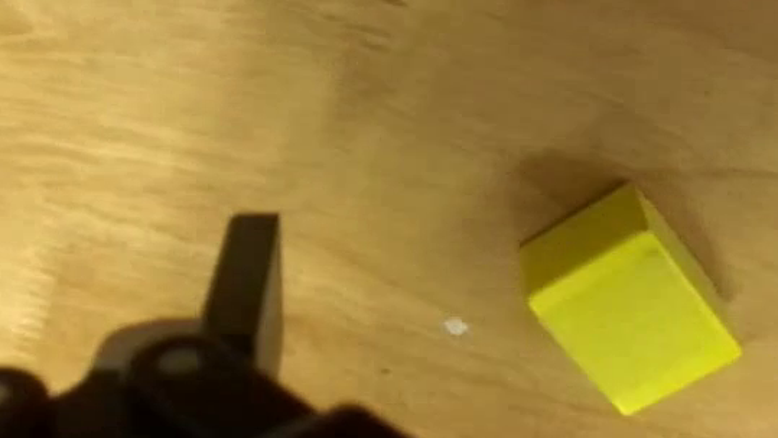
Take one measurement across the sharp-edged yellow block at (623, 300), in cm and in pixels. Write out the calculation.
Physical size ≈ 4.1 cm
Endpoints: (569, 214), (680, 389)
Apparent size = √((680 − 569)² + (389 − 214)²) = 207 px
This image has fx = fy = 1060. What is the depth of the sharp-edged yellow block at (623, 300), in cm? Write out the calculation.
Distance from the camera = focal length × physical size / apparent size = 1060 × 4.1 / 207 = 21.0 cm
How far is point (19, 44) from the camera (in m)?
0.205
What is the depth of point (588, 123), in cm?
20.8
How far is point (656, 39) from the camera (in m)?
0.200
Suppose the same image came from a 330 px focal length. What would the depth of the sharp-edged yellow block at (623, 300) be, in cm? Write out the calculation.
Distance from the camera = focal length × physical size / apparent size = 330 × 4.1 / 207 = 6.5 cm
